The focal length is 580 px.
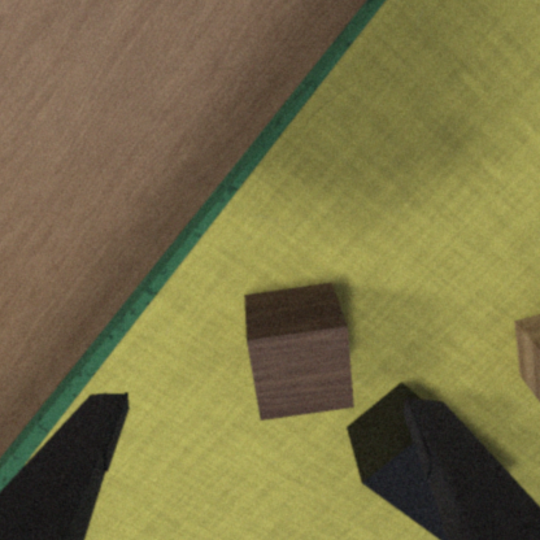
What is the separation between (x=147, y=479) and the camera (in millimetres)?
311

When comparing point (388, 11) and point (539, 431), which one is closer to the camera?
point (388, 11)

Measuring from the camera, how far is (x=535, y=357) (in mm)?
268

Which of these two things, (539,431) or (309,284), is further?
(539,431)

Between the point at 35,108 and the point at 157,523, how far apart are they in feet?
3.077

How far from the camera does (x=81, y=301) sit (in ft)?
4.053

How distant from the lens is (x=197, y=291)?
0.875 feet

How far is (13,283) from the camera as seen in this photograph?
3.966 ft

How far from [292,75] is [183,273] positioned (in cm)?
89.0

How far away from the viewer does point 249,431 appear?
0.990 ft

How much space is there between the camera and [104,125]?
1090mm

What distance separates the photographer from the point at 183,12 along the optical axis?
1.022m

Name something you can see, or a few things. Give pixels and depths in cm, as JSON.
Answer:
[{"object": "block", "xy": [299, 351], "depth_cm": 23.5}]

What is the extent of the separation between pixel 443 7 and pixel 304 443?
0.213 m

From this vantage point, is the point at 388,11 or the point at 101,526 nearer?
the point at 388,11

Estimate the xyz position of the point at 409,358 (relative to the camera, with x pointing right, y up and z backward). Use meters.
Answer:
(0.069, -0.044, -0.289)

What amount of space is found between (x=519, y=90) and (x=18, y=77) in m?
1.013

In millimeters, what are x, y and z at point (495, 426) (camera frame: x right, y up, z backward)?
(120, -83, -310)
